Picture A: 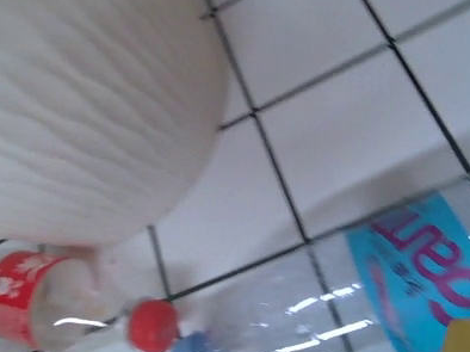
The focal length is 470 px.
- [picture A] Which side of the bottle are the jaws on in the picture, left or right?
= left
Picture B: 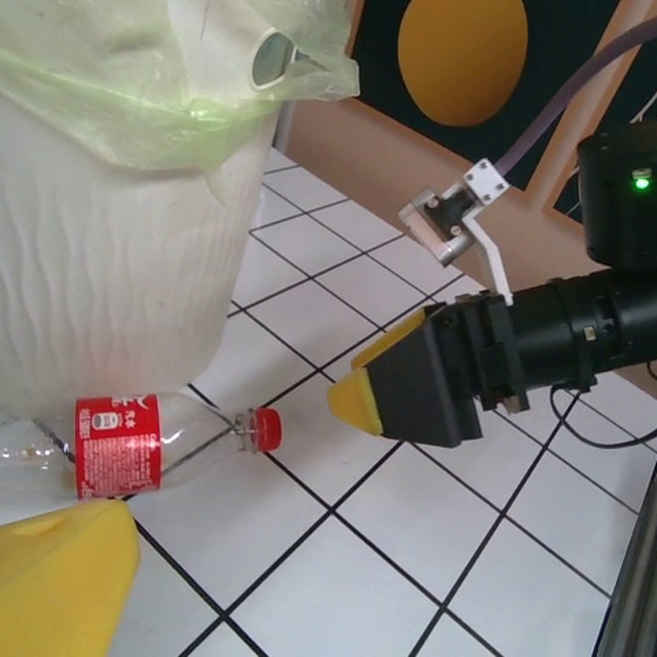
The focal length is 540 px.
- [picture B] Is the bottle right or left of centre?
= left
